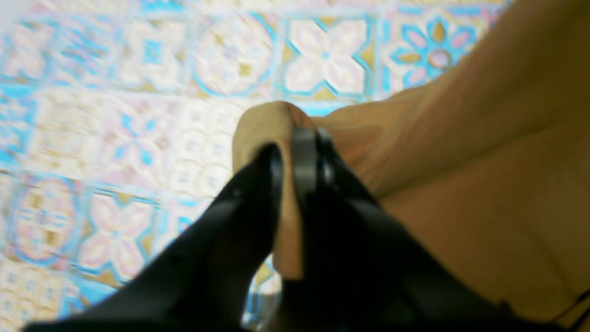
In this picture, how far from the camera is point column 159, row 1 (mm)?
about 303 millimetres
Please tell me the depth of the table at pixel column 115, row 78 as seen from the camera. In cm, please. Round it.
about 30 centimetres
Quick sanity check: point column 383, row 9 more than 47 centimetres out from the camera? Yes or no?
no
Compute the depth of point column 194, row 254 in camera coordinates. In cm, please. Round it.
about 6 centimetres
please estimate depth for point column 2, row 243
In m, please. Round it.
about 0.30 metres
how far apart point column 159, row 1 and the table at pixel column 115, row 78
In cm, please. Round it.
about 9 centimetres
